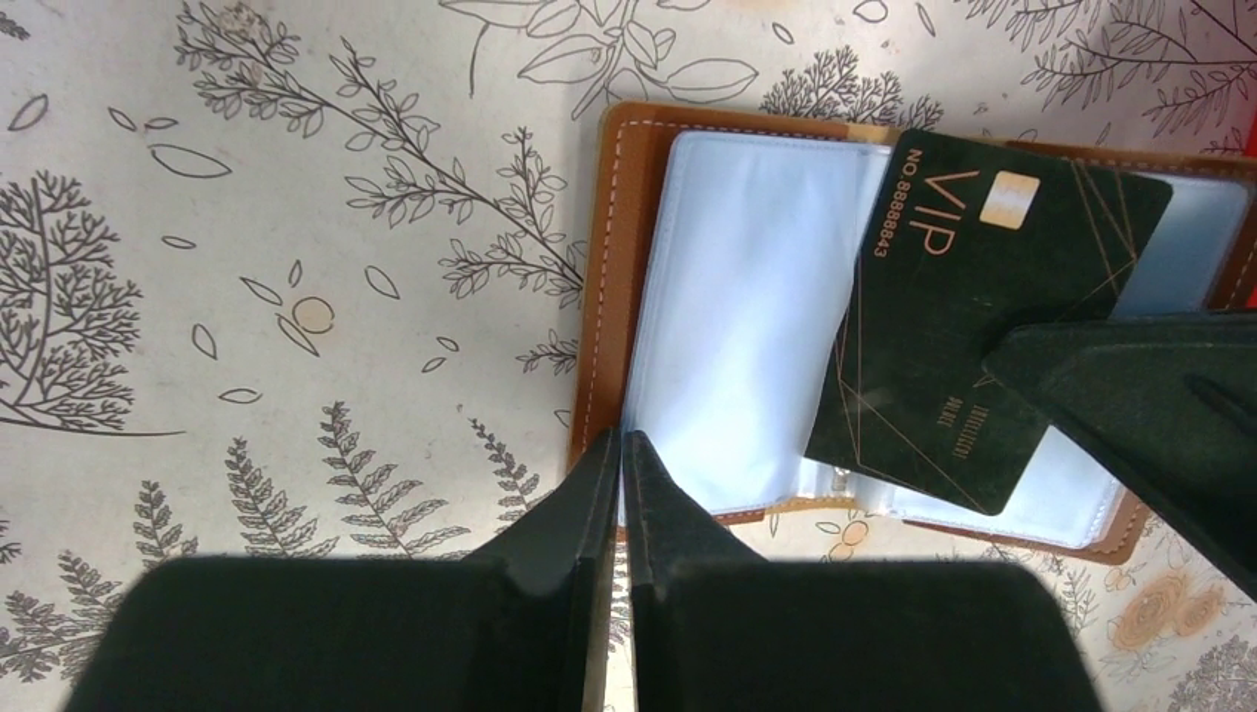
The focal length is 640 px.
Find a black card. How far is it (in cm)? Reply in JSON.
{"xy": [1010, 230], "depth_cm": 13.8}
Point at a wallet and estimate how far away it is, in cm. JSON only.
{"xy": [823, 174], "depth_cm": 13.9}
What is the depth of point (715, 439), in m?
0.157
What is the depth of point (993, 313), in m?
0.145
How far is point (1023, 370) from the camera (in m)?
0.142
